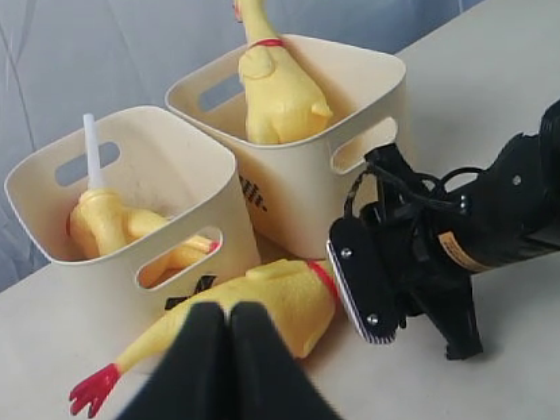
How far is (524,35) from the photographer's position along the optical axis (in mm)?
935

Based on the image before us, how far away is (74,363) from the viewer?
626mm

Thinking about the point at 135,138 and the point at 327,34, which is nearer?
the point at 135,138

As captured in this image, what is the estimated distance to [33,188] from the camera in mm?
666

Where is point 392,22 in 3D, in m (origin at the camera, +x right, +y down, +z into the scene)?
(0.184, -0.309, 1.101)

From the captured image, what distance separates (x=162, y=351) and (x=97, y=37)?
474 millimetres

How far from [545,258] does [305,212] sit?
205 mm

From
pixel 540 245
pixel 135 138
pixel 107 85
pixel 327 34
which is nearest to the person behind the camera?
pixel 540 245

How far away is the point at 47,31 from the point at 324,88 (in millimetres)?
352

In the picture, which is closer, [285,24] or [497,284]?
[497,284]

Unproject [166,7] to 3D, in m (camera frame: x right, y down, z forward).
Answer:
(-0.153, -0.274, 0.879)

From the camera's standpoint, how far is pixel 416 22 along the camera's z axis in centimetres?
112.9

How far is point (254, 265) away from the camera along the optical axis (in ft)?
1.961

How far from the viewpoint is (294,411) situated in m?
0.083

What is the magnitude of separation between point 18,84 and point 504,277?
1.962 feet

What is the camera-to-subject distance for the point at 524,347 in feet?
1.729

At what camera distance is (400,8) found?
1.097 metres

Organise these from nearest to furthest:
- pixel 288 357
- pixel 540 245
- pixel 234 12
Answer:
pixel 288 357 < pixel 540 245 < pixel 234 12

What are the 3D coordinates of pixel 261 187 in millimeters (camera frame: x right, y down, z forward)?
(-18, -21, 621)

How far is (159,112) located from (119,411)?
11.71 inches

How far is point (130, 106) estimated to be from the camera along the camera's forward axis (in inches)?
35.67

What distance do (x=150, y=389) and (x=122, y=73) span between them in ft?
2.769

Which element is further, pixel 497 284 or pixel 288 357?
pixel 497 284
